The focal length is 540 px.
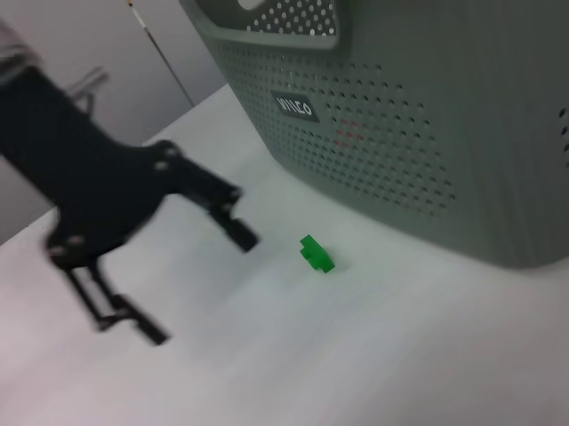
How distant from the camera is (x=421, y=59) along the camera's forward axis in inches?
9.60

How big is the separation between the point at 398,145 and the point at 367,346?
123 millimetres

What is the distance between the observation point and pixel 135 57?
83.9 centimetres

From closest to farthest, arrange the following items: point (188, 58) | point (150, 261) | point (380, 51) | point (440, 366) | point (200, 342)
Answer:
point (380, 51) < point (440, 366) < point (200, 342) < point (150, 261) < point (188, 58)

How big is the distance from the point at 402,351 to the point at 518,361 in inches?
2.51

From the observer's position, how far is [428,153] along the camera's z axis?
0.291 metres

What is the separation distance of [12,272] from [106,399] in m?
0.314

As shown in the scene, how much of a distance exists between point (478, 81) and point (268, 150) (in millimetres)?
311

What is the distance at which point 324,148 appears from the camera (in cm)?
38.8

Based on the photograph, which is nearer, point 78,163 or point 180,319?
point 78,163

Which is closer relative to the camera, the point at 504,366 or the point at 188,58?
the point at 504,366

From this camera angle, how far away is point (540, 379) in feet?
0.885

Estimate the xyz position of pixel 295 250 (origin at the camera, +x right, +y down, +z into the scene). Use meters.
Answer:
(0.004, 0.028, 0.431)

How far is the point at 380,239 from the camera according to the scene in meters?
0.397

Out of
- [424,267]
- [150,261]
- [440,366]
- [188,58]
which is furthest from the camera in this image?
[188,58]

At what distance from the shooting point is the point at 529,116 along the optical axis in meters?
0.246

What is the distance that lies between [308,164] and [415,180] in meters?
0.134

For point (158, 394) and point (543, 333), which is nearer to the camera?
point (543, 333)

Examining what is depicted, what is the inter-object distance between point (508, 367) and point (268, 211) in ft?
0.858

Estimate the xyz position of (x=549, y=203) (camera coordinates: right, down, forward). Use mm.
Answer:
(134, -6, 280)

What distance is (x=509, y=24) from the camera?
217mm

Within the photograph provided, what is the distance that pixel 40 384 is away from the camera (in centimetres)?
45.2

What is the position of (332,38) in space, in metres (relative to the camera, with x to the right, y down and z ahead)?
(0.022, -0.092, 0.281)
